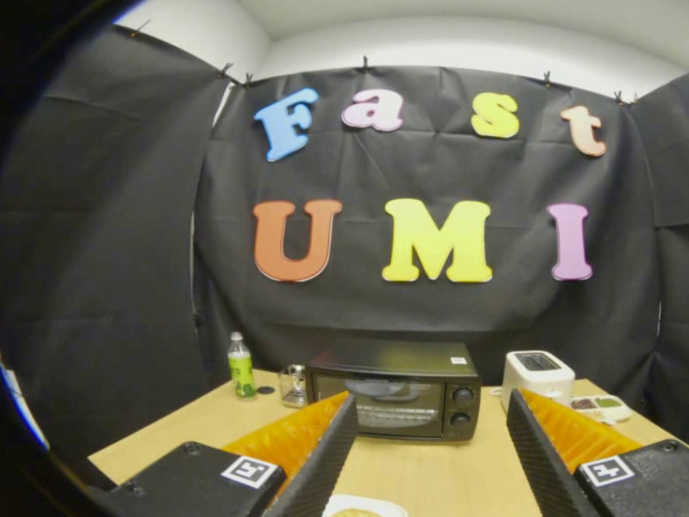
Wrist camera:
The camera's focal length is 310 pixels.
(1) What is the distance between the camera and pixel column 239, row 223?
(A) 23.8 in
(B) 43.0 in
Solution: (B) 43.0 in
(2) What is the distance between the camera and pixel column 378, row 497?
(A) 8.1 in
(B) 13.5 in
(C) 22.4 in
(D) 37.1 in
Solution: (B) 13.5 in
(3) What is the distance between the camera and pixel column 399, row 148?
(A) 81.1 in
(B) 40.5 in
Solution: (B) 40.5 in
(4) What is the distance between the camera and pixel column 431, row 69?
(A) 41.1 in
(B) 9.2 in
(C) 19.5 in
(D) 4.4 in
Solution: (A) 41.1 in
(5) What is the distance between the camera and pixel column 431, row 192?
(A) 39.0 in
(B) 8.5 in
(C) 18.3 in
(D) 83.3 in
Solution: (A) 39.0 in
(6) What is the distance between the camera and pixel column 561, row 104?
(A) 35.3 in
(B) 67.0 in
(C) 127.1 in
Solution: (A) 35.3 in
